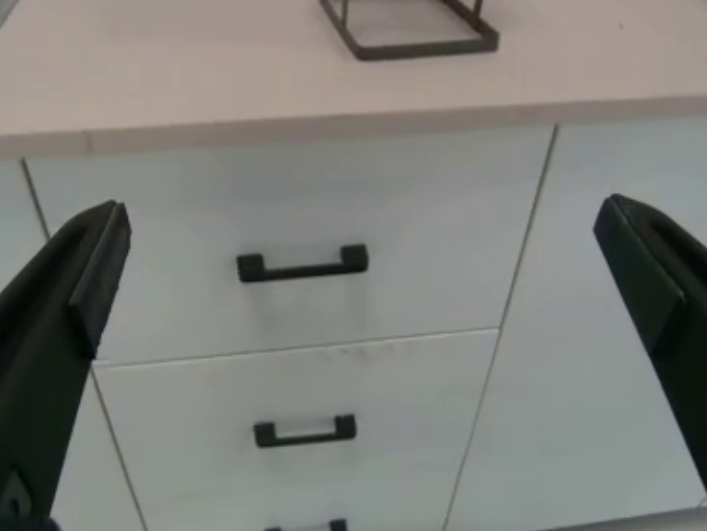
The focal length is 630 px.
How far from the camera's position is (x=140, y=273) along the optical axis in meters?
0.475

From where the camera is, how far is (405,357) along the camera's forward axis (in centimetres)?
59.3

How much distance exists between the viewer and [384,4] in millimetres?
568

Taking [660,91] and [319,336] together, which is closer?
[660,91]

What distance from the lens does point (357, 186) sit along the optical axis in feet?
1.506

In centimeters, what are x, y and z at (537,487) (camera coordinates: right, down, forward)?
(22.7, 27.5, 79.7)

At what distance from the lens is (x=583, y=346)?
0.631 metres

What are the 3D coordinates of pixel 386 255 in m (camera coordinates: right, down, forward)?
(0.026, -0.007, 0.509)

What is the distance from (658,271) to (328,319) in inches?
17.37

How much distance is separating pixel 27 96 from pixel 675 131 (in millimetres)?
459

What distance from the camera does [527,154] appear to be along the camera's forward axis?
0.471 meters

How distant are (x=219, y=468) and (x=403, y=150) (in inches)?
15.70

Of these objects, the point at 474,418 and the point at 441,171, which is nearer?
the point at 441,171

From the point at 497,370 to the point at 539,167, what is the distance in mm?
232

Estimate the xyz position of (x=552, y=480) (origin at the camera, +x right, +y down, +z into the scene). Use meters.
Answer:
(0.244, 0.264, 0.793)

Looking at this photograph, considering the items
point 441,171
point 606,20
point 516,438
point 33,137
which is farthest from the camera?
point 516,438

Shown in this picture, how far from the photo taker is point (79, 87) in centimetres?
42.8

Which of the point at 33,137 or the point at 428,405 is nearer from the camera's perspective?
the point at 33,137

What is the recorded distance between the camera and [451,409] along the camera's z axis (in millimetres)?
659

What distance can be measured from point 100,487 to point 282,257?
1.121 feet

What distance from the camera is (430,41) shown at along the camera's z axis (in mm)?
506

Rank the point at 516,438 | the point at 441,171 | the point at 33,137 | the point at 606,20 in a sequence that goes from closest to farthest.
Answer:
the point at 33,137 → the point at 441,171 → the point at 606,20 → the point at 516,438

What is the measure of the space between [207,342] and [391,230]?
0.600 feet
